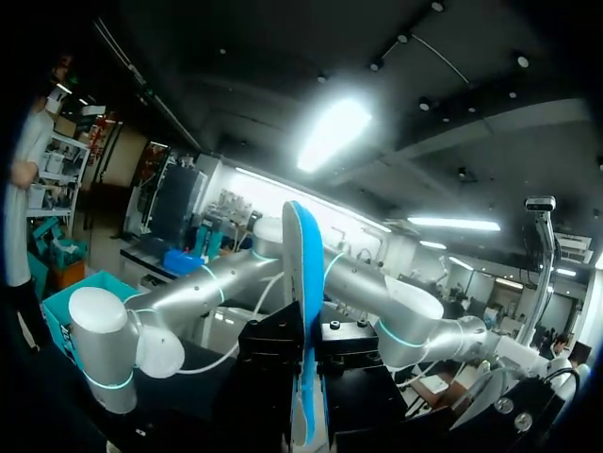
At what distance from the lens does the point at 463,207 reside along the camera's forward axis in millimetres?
3549

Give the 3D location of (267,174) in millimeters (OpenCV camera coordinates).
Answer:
(-1224, -1681, 5334)

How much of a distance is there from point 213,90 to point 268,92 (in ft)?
3.810

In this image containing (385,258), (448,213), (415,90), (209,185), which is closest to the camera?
(415,90)

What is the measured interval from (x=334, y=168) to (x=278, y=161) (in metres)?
1.664

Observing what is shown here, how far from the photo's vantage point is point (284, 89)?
2.323 m

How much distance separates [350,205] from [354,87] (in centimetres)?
392.3

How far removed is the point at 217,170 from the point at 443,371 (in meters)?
6.341

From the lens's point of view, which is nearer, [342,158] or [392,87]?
[392,87]

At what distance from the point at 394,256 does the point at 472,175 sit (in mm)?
3745

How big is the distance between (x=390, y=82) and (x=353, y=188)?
403.5cm

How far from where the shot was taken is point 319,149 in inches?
110.05

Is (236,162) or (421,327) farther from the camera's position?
(236,162)

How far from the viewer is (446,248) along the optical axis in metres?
5.714

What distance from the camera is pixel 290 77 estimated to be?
2.060 meters

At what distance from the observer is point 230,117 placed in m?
3.458

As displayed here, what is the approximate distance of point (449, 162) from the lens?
2649 mm

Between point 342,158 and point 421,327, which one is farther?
point 342,158

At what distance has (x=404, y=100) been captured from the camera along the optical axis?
71.12 inches

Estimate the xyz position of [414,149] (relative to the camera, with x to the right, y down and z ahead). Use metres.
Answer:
(1.418, -1.156, 2.286)

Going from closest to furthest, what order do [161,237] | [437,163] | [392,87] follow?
[161,237] < [392,87] < [437,163]

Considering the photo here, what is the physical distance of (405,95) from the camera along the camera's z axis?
1.724 meters

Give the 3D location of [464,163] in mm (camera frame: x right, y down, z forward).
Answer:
(2571, -1169, 2416)
